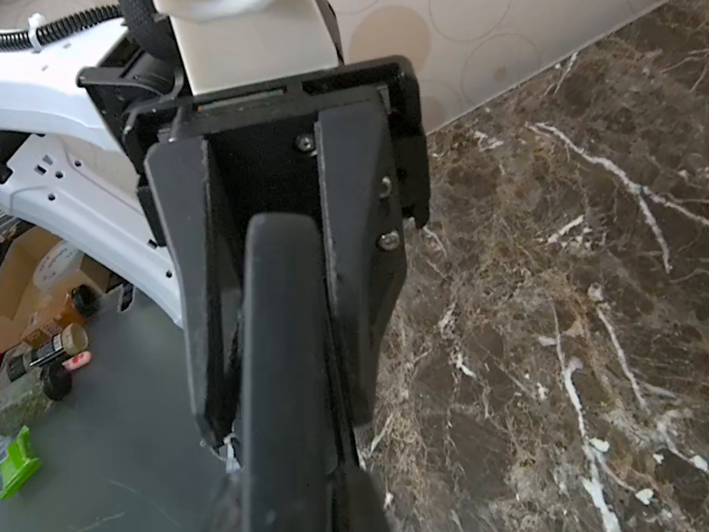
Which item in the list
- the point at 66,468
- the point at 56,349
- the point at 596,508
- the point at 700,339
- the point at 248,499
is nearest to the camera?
the point at 248,499

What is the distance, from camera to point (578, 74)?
0.698 meters

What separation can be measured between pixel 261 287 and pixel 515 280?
0.519 meters

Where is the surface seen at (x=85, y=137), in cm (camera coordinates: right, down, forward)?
(-15.6, -6.9, 32.9)

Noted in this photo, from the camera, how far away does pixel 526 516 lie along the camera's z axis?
1.513ft

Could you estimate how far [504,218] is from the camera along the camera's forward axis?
24.49 inches

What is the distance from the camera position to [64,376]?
77.7 centimetres

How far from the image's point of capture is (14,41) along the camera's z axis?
1.191ft

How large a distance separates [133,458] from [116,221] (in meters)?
0.288

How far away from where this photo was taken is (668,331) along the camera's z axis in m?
0.488

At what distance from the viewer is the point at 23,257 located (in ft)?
3.208

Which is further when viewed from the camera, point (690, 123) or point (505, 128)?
point (505, 128)

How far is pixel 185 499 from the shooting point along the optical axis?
59.7cm

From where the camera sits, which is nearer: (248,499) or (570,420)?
(248,499)

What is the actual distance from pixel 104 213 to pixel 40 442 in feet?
1.322

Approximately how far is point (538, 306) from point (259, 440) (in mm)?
506

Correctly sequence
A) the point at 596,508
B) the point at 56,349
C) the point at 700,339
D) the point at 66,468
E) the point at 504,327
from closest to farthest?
the point at 596,508
the point at 700,339
the point at 504,327
the point at 66,468
the point at 56,349

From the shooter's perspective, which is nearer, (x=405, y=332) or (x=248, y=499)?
(x=248, y=499)

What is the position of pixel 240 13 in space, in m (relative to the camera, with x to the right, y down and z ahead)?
(-0.032, -0.067, 0.159)

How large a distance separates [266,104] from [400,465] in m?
0.386

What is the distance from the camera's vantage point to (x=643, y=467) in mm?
447

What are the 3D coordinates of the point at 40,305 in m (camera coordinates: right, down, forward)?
(-0.467, 0.051, 0.876)

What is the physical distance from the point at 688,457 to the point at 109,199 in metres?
0.441
